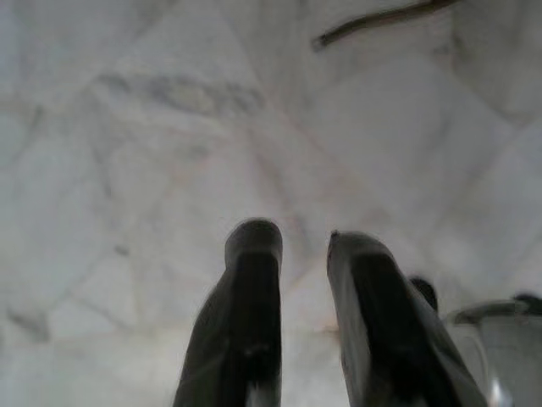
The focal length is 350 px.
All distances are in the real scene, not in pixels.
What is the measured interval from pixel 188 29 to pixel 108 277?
0.570 meters

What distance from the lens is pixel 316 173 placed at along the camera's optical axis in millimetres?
655

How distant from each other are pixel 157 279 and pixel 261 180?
0.273 meters

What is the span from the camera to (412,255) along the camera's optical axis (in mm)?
615

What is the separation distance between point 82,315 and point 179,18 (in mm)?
681

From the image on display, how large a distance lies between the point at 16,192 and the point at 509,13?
4.018ft

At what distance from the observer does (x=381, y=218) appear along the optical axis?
24.89 inches

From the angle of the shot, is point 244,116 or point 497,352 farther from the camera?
point 244,116

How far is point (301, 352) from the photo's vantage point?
1.991 feet

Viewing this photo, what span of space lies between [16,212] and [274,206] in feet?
1.980

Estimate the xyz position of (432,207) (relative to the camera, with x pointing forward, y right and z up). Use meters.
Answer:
(0.626, 0.292, -0.009)

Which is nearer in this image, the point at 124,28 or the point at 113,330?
the point at 113,330

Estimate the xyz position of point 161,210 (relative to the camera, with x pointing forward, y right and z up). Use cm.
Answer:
(67.6, -21.8, -1.6)

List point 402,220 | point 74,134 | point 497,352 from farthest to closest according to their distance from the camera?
1. point 74,134
2. point 402,220
3. point 497,352

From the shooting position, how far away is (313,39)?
71.5cm

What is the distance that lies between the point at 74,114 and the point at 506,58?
1.000 meters

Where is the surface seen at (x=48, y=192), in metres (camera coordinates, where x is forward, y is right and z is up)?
(0.770, -0.503, 0.024)

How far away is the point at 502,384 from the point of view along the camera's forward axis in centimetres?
21.6

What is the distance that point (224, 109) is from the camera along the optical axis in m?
0.698

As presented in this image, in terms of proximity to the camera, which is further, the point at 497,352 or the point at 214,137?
the point at 214,137

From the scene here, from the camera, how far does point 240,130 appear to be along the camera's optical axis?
2.236 ft

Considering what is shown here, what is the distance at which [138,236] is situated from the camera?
676 millimetres

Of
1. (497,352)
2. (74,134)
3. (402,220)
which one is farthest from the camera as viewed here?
(74,134)
